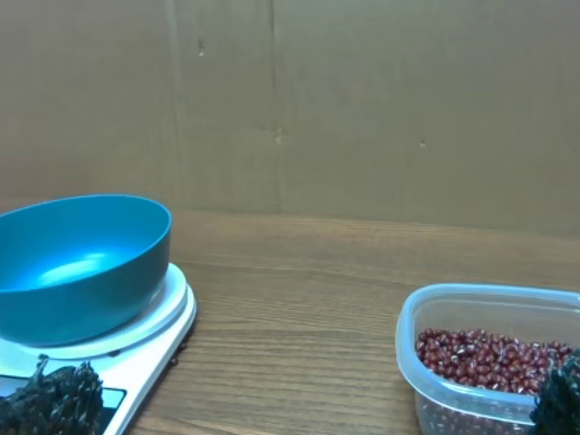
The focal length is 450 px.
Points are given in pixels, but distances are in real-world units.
distance from point (258, 409) to point (353, 230) - 0.317 meters
spatial distance point (327, 45) to point (71, 84) - 0.373 meters
point (71, 84) vs point (327, 45) farther - point (71, 84)
point (484, 368) vs point (321, 161) nearer - point (484, 368)
point (258, 409) camera distance - 0.329 meters
point (353, 230) depth (from camera) - 0.600 meters
estimated depth of point (212, 173) - 0.660 meters
